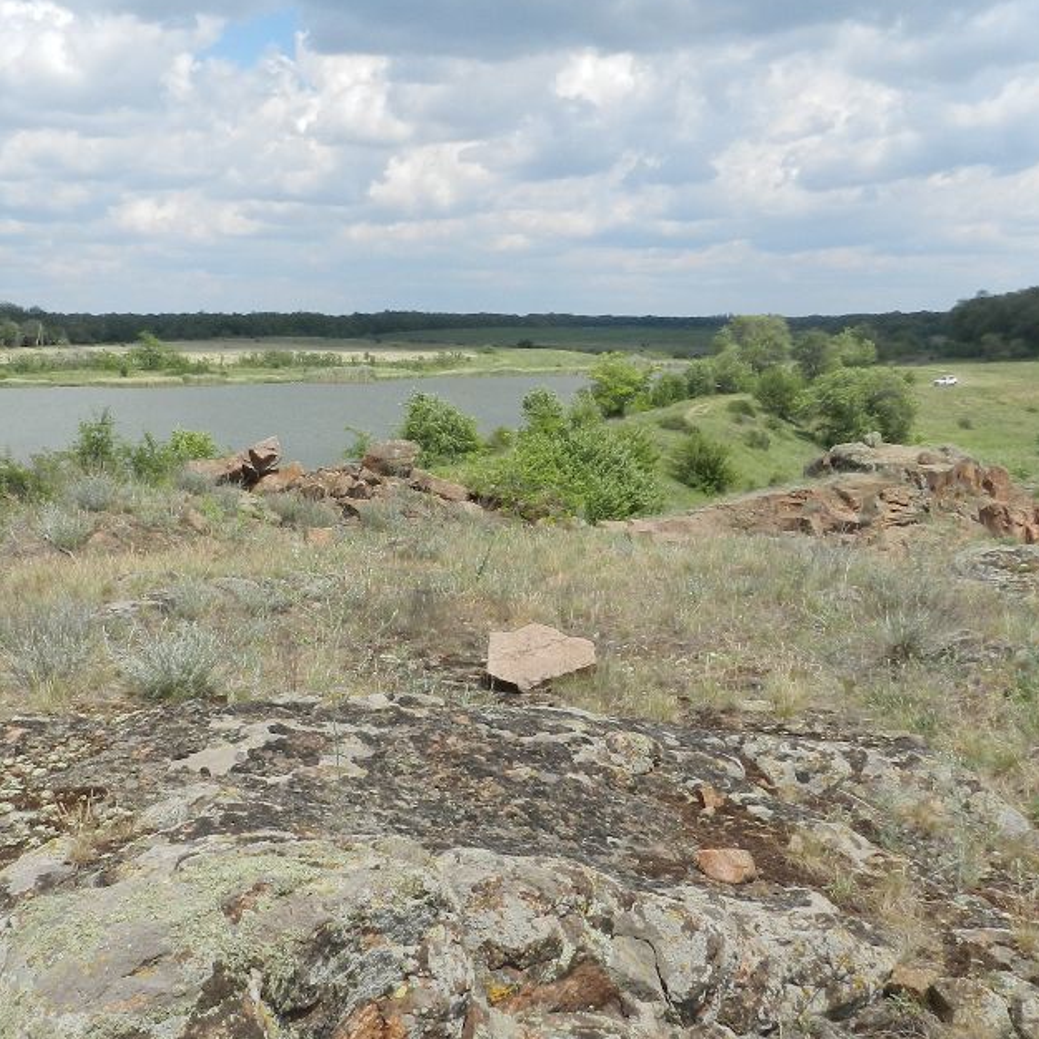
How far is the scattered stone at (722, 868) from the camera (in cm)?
460.7
